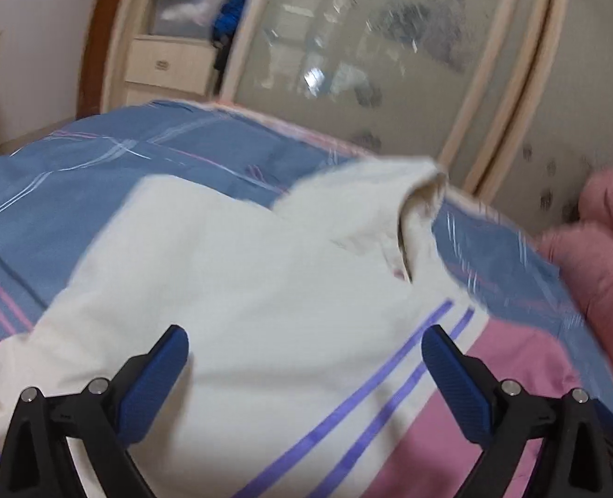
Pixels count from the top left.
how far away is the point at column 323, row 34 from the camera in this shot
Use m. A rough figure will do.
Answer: 0.72 metres
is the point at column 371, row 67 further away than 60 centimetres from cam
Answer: Yes
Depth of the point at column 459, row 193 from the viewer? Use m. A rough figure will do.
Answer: 0.87 metres
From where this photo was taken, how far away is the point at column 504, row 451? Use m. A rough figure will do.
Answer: 0.04 metres
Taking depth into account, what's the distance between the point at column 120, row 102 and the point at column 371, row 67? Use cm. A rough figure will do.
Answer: 107 centimetres
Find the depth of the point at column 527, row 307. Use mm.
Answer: 426 millimetres
